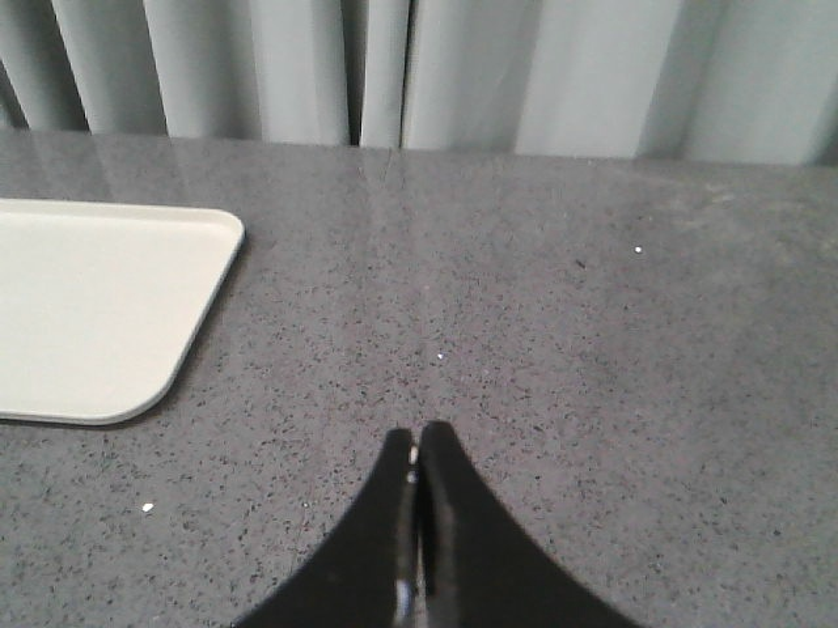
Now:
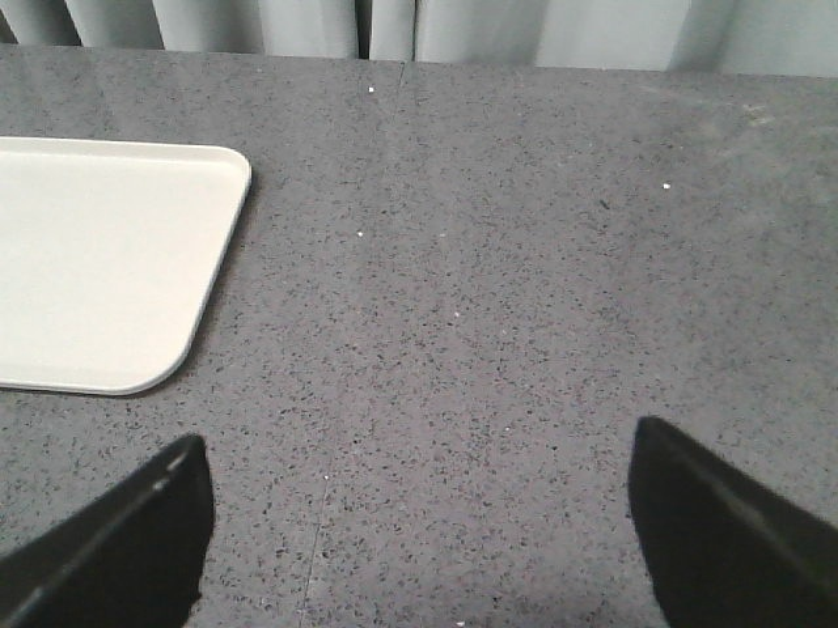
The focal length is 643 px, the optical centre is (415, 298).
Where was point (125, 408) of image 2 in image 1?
[102, 439]
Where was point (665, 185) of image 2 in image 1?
[637, 248]
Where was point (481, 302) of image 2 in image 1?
[463, 346]
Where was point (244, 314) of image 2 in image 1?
[229, 354]
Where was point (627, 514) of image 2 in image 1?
[613, 540]
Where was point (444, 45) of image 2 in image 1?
[429, 133]
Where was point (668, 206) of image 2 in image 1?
[640, 265]
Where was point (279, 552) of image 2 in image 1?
[253, 577]
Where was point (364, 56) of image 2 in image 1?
[355, 142]
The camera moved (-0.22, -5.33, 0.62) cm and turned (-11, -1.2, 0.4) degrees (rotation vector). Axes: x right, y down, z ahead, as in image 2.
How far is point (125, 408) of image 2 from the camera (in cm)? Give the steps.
Match in image 1: (102, 439)
Lens distortion: small
With the camera's turn undone = (102, 439) rotated by (11, 1.2, -0.4) degrees = (126, 315)
Disparity in y = 315 - 408 = -93 px
Pixels from centre = 315 - 298 = 17 px
Depth = (focal length × move down - pixels from centre × move ahead) / disparity = (643 × (-5.33) - 17 × 0.62) / (-93) = (-3427.19 - 10.54) / (-93) = -3437.73 / (-93) = 37.0 cm
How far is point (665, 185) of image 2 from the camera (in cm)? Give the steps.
Match in image 1: (637, 248)
Lens distortion: small
With the camera's turn undone = (637, 248) rotated by (11, 1.2, -0.4) degrees = (659, 118)
Disparity in y = 118 - 185 = -67 px
Pixels from centre = 118 - 298 = -180 px
Depth = (focal length × move down - pixels from centre × move ahead) / disparity = (643 × (-5.33) - (-180) × 0.62) / (-67) = (-3427.19 - (-111.6)) / (-67) = -3315.59 / (-67) = 49.5 cm
